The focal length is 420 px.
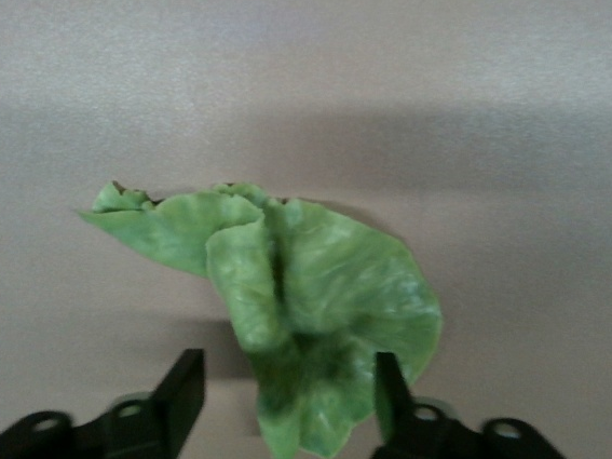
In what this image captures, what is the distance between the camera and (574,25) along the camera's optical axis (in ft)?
0.48

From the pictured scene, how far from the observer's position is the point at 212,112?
152mm

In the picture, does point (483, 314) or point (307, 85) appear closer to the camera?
point (307, 85)

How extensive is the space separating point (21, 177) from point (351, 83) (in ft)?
0.42

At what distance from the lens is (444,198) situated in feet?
0.53

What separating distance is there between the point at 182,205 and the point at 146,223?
0.02 m

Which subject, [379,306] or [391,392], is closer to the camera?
[391,392]

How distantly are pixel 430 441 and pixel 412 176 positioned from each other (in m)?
0.09

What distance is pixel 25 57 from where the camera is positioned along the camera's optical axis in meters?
0.15

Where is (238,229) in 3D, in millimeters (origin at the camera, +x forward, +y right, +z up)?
(149, -24, 0)

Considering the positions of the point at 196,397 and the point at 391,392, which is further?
the point at 196,397

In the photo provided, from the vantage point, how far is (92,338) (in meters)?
0.17

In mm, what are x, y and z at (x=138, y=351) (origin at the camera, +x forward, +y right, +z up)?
(177, -70, -51)

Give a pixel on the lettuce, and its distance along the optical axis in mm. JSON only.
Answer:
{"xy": [301, 296], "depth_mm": 160}

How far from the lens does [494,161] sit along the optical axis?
158 mm

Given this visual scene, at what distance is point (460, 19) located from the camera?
0.14 m

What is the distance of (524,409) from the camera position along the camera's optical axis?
0.614ft

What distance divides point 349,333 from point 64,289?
0.381 feet
